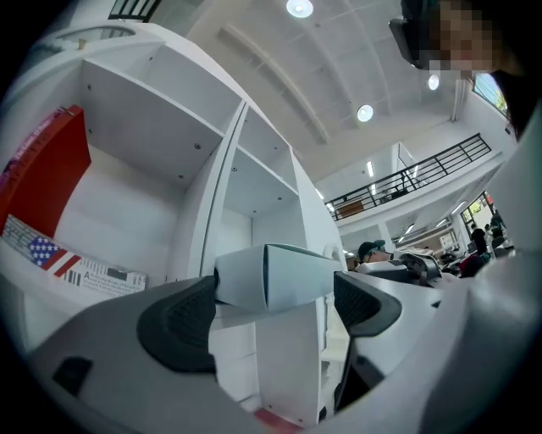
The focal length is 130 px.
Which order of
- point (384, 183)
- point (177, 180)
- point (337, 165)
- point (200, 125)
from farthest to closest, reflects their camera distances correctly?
point (337, 165) > point (384, 183) > point (177, 180) > point (200, 125)

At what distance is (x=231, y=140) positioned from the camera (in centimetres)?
26.6

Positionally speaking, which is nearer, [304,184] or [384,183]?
[304,184]

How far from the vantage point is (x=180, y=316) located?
0.134 ft

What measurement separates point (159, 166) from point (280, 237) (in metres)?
0.45

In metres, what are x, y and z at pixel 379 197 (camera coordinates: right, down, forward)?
(3.482, -0.538, 3.453)

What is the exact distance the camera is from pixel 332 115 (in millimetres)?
3427

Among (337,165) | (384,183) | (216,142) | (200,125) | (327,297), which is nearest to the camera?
(200,125)

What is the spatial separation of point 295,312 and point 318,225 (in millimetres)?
1111

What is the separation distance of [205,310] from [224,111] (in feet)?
2.11

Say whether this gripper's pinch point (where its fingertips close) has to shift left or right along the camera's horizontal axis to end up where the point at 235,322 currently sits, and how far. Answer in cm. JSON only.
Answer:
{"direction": "left", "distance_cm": 6.0}

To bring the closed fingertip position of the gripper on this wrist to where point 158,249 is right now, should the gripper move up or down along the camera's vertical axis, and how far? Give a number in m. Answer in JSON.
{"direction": "down", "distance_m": 0.045}

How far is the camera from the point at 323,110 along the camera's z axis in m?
3.33

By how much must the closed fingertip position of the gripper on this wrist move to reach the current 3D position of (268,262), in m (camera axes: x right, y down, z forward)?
(-0.012, -0.010, -0.002)

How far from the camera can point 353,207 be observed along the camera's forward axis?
3.89m

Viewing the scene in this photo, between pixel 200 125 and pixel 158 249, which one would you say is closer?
pixel 200 125

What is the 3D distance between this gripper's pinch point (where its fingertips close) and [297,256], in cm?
3.8

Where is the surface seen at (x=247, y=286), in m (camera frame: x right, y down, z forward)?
(-0.024, 0.069, 0.108)

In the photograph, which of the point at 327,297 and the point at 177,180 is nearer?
the point at 177,180

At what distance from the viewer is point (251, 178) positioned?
1.197 ft

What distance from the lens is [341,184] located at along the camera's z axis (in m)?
5.02

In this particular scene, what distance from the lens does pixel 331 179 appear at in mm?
4995

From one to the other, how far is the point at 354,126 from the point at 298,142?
2.16 meters

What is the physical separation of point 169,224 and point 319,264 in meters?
0.40

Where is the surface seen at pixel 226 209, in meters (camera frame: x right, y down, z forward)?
(-0.187, -0.015, 0.487)

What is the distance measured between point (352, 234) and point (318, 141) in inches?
138.96

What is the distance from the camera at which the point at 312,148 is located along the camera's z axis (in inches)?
178.92
